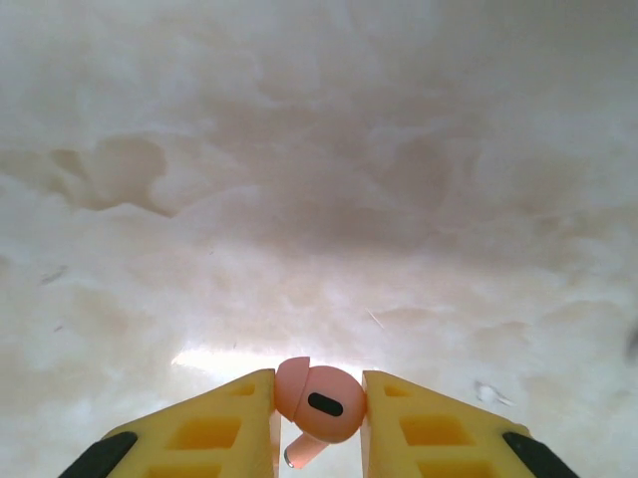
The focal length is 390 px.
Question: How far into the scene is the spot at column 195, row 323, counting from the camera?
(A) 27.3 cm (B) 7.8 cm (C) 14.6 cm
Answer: C

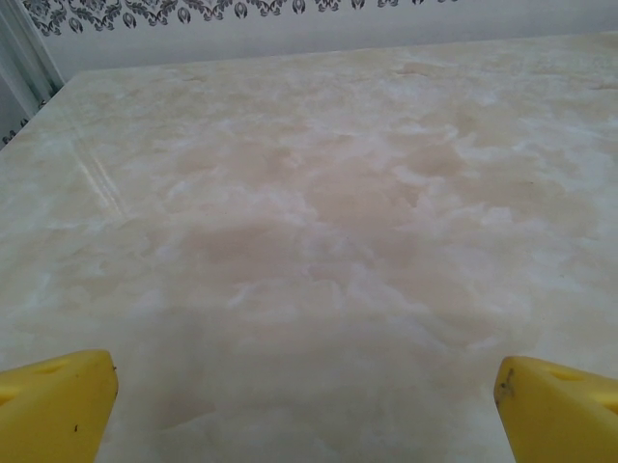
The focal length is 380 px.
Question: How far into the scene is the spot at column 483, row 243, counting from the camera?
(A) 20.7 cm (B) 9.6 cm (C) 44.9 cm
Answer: A

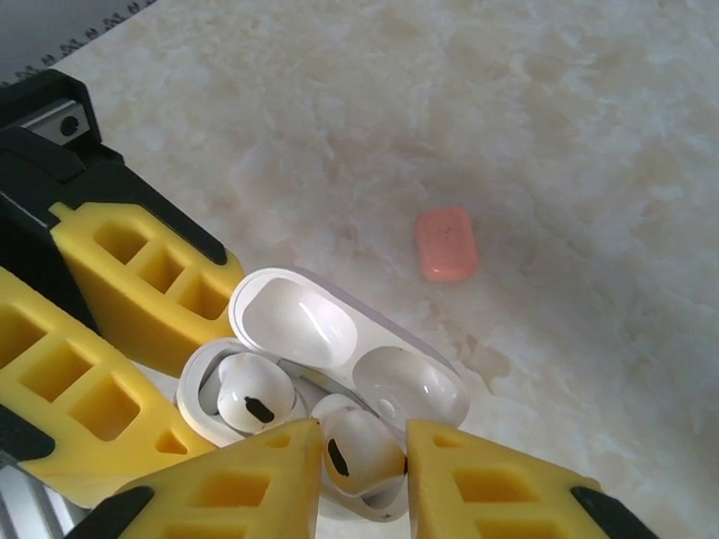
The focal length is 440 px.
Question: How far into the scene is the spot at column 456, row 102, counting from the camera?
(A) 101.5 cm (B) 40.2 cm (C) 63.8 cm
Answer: B

